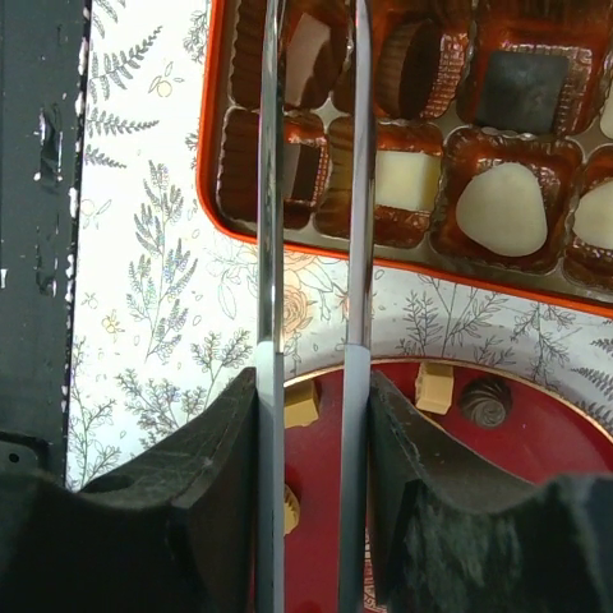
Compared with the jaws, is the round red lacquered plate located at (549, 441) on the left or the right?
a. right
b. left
a. right

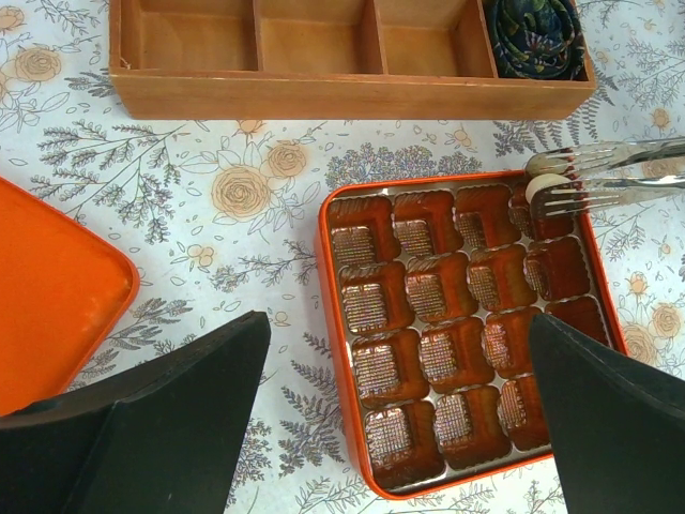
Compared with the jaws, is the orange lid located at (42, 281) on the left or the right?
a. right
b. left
b. left

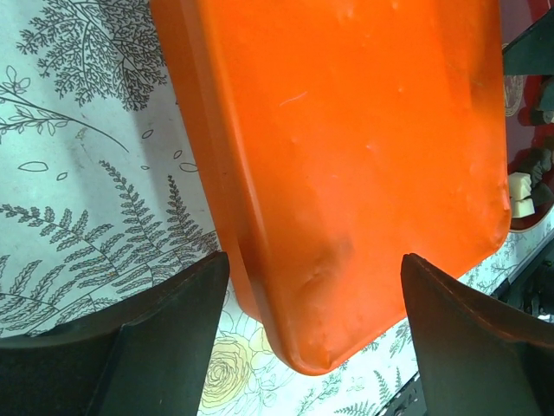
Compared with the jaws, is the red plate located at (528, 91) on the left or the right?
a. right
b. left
a. right

